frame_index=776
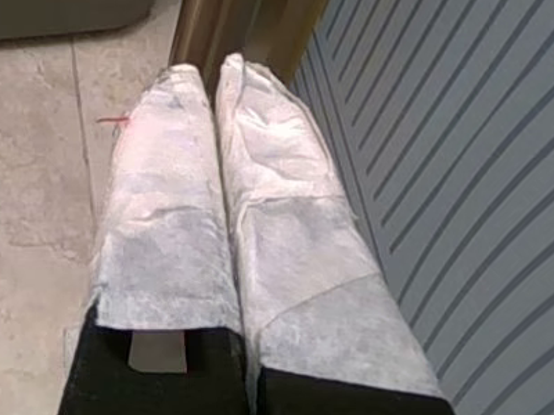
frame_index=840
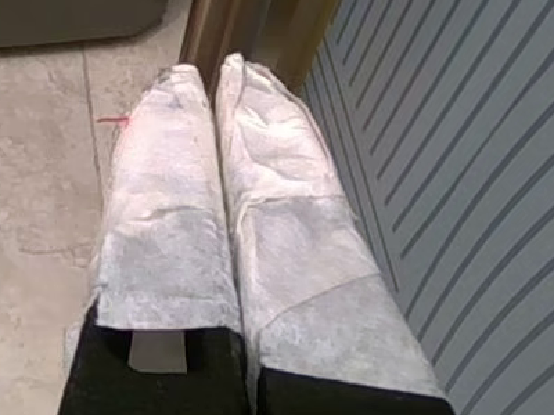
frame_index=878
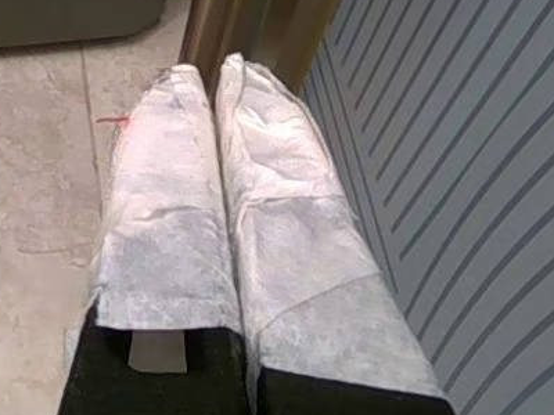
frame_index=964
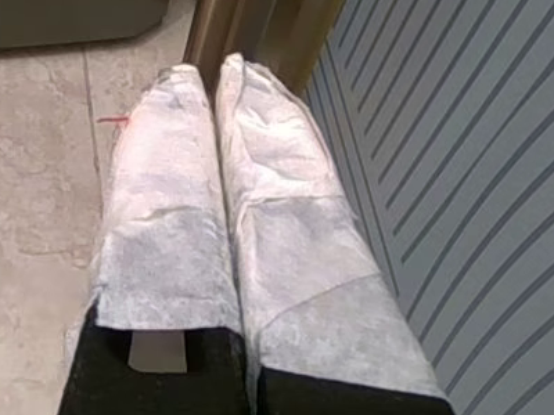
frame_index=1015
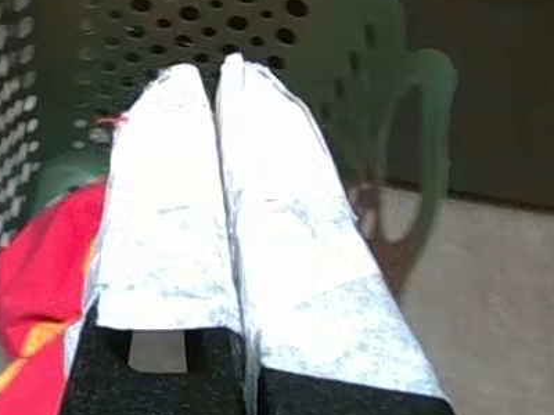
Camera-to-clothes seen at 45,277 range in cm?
65.6 centimeters.
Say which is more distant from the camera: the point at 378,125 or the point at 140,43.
The point at 140,43.
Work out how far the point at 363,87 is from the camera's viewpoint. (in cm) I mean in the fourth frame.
37.6 centimeters.
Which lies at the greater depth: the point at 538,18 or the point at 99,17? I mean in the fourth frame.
The point at 99,17.
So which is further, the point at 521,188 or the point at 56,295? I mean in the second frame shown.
The point at 56,295.
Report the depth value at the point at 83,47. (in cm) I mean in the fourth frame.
90.9 centimeters.
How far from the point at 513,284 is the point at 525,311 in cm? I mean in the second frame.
0.9 centimeters.
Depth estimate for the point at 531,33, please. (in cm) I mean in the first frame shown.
27.8 centimeters.
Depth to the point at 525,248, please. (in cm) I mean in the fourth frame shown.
30.1 centimeters.
